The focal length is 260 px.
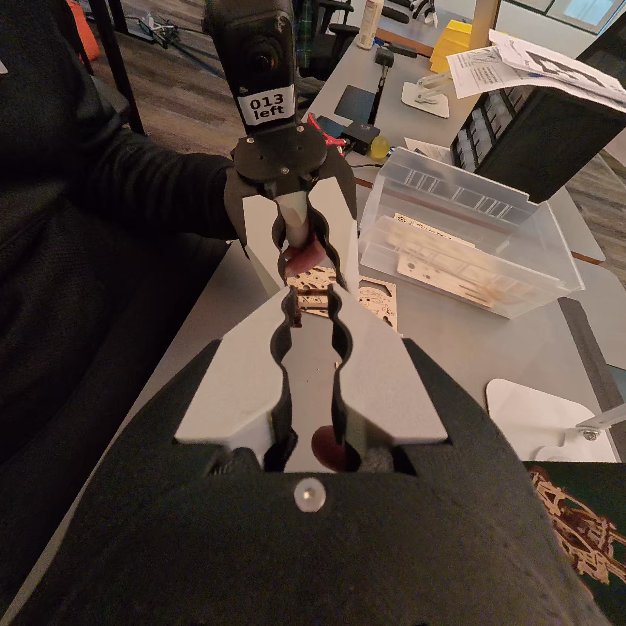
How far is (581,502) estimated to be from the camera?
196 mm

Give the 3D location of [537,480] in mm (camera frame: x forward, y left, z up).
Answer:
(224, -192, -143)

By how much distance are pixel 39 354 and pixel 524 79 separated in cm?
70.7

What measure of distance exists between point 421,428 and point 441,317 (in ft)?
1.24

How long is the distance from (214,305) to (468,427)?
0.32m

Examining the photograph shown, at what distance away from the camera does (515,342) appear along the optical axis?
405mm

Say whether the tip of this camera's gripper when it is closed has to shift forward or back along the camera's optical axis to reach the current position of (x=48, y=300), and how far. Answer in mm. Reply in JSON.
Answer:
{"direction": "forward", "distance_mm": 63}

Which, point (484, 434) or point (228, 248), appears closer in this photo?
point (484, 434)

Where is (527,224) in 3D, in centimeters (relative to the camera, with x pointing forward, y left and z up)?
(47.5, -38.8, 16.0)

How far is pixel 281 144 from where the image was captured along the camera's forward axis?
20.3 centimetres

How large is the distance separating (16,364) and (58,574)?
0.24 meters

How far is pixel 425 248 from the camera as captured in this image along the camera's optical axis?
36.1 centimetres

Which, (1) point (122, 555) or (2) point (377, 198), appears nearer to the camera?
(1) point (122, 555)

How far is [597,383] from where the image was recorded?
1.296 feet

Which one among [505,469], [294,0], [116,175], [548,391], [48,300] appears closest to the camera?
[505,469]

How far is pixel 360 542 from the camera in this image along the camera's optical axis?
44 millimetres

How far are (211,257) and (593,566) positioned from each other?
47.6 centimetres

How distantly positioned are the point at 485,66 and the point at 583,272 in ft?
1.48

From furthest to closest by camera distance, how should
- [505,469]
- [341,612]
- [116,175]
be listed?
[116,175] → [505,469] → [341,612]

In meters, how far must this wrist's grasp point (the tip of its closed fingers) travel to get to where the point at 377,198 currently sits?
0.37

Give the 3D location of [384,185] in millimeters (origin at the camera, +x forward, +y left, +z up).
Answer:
(502, -137, 244)

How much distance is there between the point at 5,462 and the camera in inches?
8.66

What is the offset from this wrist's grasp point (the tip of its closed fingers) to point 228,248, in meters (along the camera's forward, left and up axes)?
(0.257, 0.132, 0.086)

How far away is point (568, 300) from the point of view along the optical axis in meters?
0.49

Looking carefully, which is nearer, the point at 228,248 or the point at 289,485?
the point at 289,485

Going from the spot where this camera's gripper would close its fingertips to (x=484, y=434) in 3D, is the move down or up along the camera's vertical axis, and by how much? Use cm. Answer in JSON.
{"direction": "down", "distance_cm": 4.5}

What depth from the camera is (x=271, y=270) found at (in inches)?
6.90
